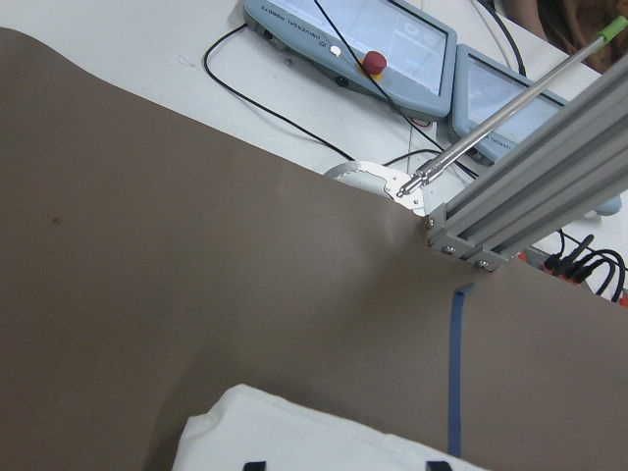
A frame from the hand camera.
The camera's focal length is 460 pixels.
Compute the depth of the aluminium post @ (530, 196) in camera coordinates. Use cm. 30.1 cm
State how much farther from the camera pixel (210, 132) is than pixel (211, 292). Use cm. 5.8 cm
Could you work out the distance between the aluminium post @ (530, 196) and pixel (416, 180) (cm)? 22.4 cm
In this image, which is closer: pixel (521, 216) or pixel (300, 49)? pixel (521, 216)
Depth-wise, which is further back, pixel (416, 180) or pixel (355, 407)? pixel (416, 180)
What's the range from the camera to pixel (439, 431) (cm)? 29.5 cm
